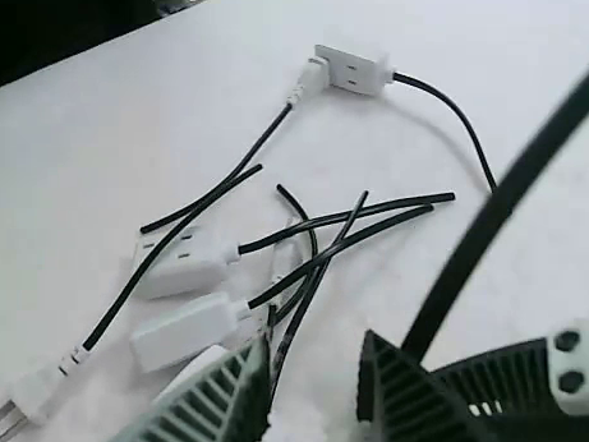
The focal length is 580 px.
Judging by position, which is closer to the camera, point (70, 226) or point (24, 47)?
point (70, 226)

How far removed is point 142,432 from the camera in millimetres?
94

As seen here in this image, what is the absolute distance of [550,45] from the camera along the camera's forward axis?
391 millimetres

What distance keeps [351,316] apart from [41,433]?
15.6 centimetres

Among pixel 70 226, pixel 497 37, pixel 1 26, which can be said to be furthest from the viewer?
pixel 1 26

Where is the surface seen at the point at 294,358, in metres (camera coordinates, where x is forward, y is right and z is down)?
(0.272, 0.000, 0.066)

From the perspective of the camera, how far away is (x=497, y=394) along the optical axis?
13.2 cm

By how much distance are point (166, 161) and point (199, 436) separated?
29.5 cm

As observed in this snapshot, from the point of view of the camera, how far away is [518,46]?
39.5 cm

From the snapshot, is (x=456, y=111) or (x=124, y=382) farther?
(x=456, y=111)

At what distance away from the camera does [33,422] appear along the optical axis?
0.269 metres

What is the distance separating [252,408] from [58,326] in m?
0.230

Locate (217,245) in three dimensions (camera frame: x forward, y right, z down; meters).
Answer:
(0.293, -0.039, 0.013)

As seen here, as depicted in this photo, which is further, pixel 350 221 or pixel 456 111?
pixel 456 111

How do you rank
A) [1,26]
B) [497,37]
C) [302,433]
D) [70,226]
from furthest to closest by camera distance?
[1,26]
[497,37]
[70,226]
[302,433]

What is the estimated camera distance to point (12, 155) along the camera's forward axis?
402 millimetres

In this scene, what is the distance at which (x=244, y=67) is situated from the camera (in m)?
0.425

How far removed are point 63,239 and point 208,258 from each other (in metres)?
0.109

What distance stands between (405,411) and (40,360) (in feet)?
0.813

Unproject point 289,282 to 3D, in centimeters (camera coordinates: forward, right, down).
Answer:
(28.7, -0.3, 3.1)

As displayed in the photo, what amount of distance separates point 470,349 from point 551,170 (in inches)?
4.82

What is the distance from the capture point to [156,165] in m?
0.373

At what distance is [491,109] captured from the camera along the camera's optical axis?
36.0 cm
